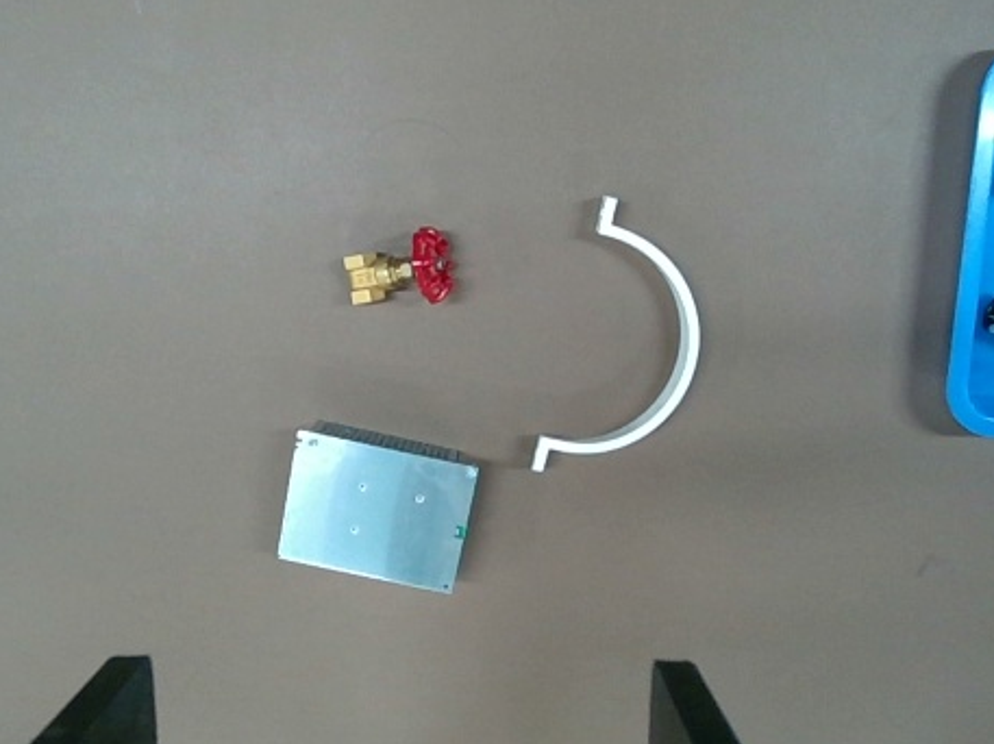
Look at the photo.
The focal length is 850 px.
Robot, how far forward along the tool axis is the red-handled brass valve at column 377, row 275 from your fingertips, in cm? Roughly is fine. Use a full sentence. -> The forward offset of the red-handled brass valve at column 377, row 275 from the gripper's fingertips along the approach axis is 43 centimeters.
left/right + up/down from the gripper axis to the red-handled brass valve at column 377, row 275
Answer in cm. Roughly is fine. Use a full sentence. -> To line the gripper up with the red-handled brass valve at column 377, row 275 in its own frame, it should move 4 centimeters left and 10 centimeters up.
